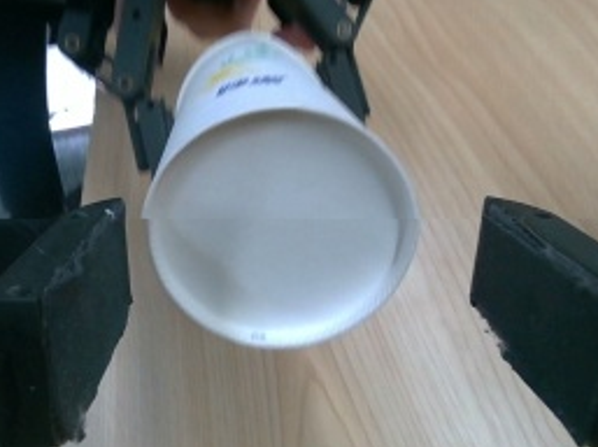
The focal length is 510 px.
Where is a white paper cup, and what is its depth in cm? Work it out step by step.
Pixel: (280, 213)
Edge pixels: (170, 292), (356, 120)
Span in the image = √((356 − 170)² + (292 − 120)²) = 253 px
True span ≈ 5.7 cm
Depth = focal length × true span / span in the image = 510 × 5.7 / 253 = 11.5 cm
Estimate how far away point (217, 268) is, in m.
0.118
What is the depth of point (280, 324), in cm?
12.1
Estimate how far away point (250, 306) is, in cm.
12.0
